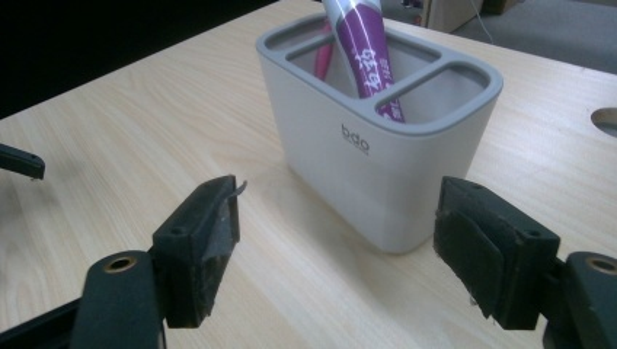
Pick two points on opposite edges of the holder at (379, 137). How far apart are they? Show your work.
Real size ~ 14.1 cm
Opposite edges: (267, 87), (466, 170)
Size in pixels = sqrt((466 - 267)**2 + (170 - 87)**2) = 216 px
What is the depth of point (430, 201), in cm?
18.5
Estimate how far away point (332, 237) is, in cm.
23.5
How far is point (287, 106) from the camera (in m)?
0.217
